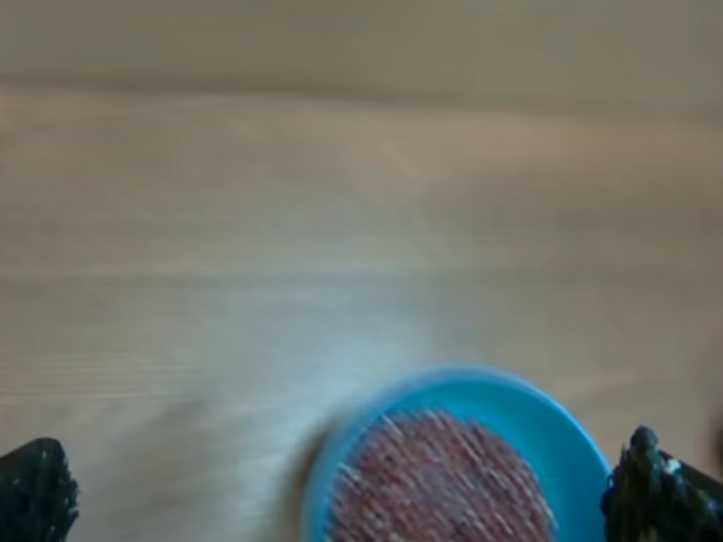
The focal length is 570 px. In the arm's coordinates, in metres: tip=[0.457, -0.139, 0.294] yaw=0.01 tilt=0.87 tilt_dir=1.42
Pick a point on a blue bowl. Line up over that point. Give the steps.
Blue bowl: pixel (481, 393)
Where the gripper would land: (261, 500)
Gap right in the image ≈ 0.120 m
Gap up in the image ≈ 0.058 m
Image right, in the arm's axes = (cos(yaw), sin(yaw)) = (cos(0.01), sin(0.01)) = (1.000, 0.010)
Image up, in the arm's axes = (-sin(yaw), cos(yaw)) = (-0.010, 1.000)
Move = gap right * image right + gap up * image up = 0.120 * (1.000, 0.010) + 0.058 * (-0.010, 1.000) = (0.119, 0.059) m
Goal = tip + move = (0.457, -0.139) + (0.119, 0.059) = (0.576, -0.080) m
Distance to move = sqrt(0.119^2 + 0.059^2) = 0.133 m
Lined up already (within 0.02 m)? 0.133 >= 0.02, so no
